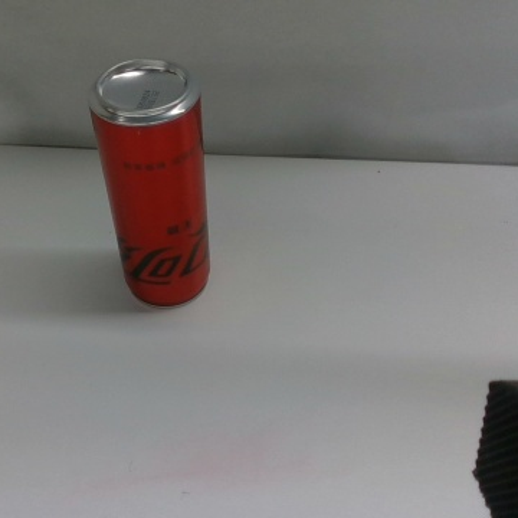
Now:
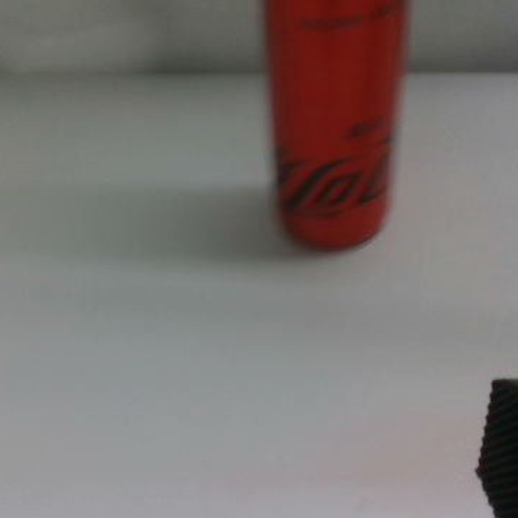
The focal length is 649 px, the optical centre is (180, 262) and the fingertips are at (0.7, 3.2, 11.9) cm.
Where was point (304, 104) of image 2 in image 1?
[134, 213]
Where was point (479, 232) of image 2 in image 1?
[272, 291]
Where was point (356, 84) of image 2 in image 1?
[169, 202]
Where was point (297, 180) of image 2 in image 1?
[136, 260]
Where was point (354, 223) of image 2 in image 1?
[181, 288]
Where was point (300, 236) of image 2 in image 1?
[142, 298]
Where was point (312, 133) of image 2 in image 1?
[143, 231]
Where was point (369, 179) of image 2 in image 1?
[187, 259]
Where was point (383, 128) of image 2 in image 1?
[193, 226]
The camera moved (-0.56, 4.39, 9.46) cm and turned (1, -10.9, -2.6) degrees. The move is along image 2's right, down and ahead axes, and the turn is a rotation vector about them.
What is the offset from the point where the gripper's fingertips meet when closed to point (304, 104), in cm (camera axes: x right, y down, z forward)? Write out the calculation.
Match in image 1: (134, 213)
Lens distortion: small
Without the rotation = (134, 213) rotated by (-1, 10.9, 2.6) degrees = (260, 225)
Disparity in y = 225 - 104 = 121 px
Pixels from centre = 225 - 262 = -37 px
Depth = (focal length * move down - pixels from centre * move ahead) / disparity = (649 * 4.39 - (-37) * 9.46) / 121 = (2849.11 - (-350.02)) / 121 = 3199.13 / 121 = 26.4 cm
Right of the camera = (x - centre x) * depth / focal length = (304 - 180) * 26.4 / 649 = 5.0 cm
Down from the camera = (y - centre y) * depth / focal length = (104 - 262) * 26.4 / 649 = -6.4 cm
Offset = (right, down, depth) - fingertips = (5.0, -6.4, 26.4) - (0.7, 3.2, 11.9) = (4.3, -9.6, 14.5) cm
Between the fingers? no
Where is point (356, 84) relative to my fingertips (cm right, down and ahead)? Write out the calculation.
Match in image 1: (169, 202)
Lens distortion: small
Without the rotation = (169, 202) rotated by (-1, 10.9, 2.6) degrees = (296, 215)
Disparity in y = 215 - 84 = 131 px
Pixels from centre = 215 - 262 = -47 px
Depth = (focal length * move down - pixels from centre * move ahead) / disparity = (649 * 4.39 - (-47) * 9.46) / 131 = (2849.11 - (-444.62)) / 131 = 3293.73 / 131 = 25.1 cm
Right of the camera = (x - centre x) * depth / focal length = (356 - 180) * 25.1 / 649 = 6.8 cm
Down from the camera = (y - centre y) * depth / focal length = (84 - 262) * 25.1 / 649 = -6.9 cm
Offset = (right, down, depth) - fingertips = (6.8, -6.9, 25.1) - (0.7, 3.2, 11.9) = (6.1, -10.1, 13.2) cm
Between the fingers? no
